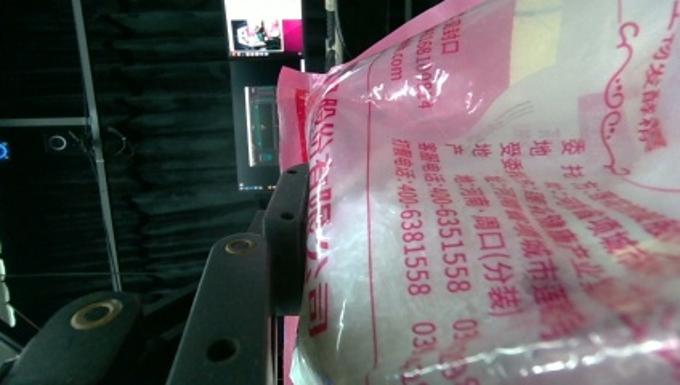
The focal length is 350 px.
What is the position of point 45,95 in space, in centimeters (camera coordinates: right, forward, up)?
(-196.0, 230.7, 64.7)

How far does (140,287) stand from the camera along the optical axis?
252.5 cm

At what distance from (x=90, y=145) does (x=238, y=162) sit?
1146 mm

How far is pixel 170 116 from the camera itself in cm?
233.2

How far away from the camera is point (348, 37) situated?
4.525 feet

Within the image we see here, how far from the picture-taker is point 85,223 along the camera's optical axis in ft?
8.06

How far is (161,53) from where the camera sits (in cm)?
227.7

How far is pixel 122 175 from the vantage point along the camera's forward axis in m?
2.39

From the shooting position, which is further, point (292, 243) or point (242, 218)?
point (242, 218)

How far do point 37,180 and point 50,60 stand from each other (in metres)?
0.82

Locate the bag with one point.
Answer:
[499, 199]

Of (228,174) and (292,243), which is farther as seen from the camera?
(228,174)

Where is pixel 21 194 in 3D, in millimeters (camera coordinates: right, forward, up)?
(-2224, 2419, -21)

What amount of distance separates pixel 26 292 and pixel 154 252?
1030 mm

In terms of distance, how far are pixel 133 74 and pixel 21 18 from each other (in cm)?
76.8

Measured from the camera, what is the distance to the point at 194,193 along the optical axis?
241.0 cm

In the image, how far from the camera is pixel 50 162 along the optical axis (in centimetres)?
238.2
